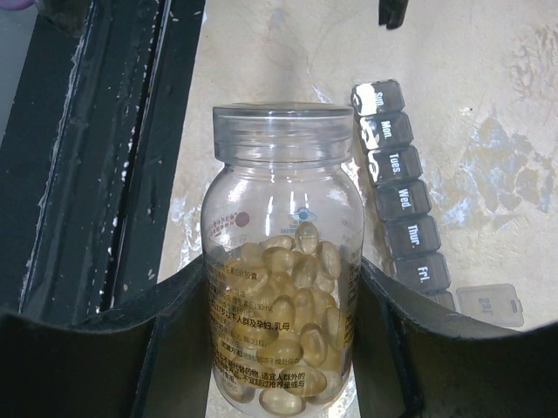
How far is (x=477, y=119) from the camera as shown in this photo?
294mm

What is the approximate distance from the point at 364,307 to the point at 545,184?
266 millimetres

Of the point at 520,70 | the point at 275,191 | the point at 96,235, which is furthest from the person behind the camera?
the point at 520,70

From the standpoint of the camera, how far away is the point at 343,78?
11.94 inches

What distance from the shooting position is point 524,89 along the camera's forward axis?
298 millimetres

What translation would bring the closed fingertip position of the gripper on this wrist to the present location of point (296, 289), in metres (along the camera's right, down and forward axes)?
(0.004, 0.003, -0.055)

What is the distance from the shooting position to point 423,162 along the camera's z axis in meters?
0.288

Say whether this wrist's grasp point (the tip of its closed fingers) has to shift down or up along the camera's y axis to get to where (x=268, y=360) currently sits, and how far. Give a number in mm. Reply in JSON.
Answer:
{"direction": "down", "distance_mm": 24}

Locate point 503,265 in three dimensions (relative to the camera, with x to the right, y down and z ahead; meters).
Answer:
(0.174, 0.041, 0.272)

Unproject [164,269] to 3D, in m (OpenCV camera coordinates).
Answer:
(-0.098, 0.045, 0.276)

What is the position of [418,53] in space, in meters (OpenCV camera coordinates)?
(0.120, -0.145, 0.306)

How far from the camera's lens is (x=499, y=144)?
0.290 m

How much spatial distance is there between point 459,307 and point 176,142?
26.2 centimetres

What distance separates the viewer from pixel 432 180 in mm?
285

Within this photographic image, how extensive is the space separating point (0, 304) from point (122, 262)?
0.097 meters

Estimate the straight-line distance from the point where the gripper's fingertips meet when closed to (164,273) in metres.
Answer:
0.162

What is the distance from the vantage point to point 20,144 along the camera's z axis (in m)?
0.290

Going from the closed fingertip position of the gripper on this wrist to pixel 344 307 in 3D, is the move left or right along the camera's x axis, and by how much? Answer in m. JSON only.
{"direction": "right", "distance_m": 0.019}

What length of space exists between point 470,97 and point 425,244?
145 mm

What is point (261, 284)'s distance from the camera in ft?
0.307

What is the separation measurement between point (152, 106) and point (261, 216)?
0.849ft

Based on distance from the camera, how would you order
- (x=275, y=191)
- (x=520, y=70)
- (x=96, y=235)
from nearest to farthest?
1. (x=275, y=191)
2. (x=96, y=235)
3. (x=520, y=70)

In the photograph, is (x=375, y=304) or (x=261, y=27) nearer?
(x=375, y=304)

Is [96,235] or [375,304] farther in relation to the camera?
[96,235]

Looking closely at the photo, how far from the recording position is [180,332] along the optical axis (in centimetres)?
8.5

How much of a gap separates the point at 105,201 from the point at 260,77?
6.75 inches
